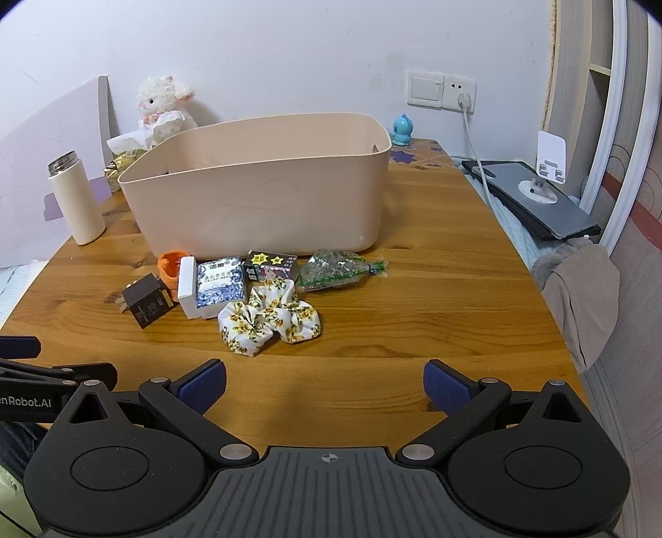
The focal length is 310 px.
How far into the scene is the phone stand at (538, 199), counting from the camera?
The phone stand at (538, 199) sits about 53.2 centimetres away.

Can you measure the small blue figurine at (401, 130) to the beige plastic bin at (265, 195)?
48.1 centimetres or so.

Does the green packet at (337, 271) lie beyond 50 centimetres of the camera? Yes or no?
No

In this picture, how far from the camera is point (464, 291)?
About 29.5 centimetres from the camera.

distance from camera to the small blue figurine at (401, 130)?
The small blue figurine at (401, 130) sits about 60.6 centimetres away.

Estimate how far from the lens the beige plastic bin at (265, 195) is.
Its depth is about 26.8 centimetres.

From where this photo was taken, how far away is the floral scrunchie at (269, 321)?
It's roughly 24.4 centimetres from the lens.

